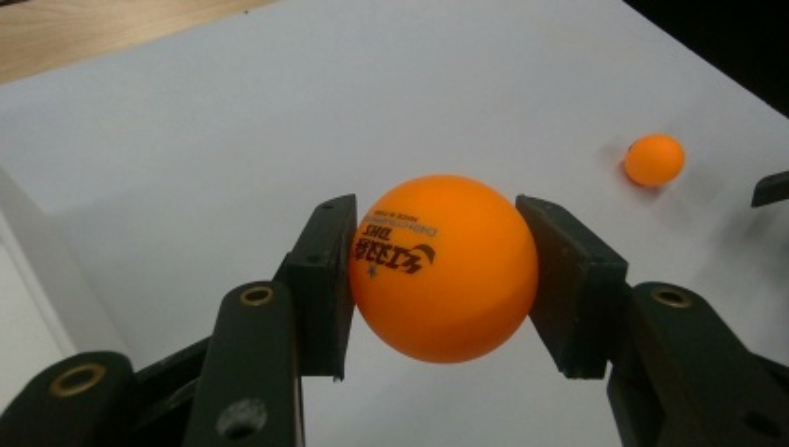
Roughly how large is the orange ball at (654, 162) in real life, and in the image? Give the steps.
True size ≈ 3.8 cm
Endpoints: (654, 135), (654, 185)
Size in the image = 185 − 135 = 50 px
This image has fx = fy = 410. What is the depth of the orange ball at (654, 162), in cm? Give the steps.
Distance from the camera = focal length × true size ÷ size in the image = 410 × 3.8 ÷ 50 = 31.2 cm
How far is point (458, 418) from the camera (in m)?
0.21
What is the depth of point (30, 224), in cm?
15.9
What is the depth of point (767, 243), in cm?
32.7
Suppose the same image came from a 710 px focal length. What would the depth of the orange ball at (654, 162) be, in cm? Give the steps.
Distance from the camera = focal length × true size ÷ size in the image = 710 × 3.8 ÷ 50 = 54.0 cm
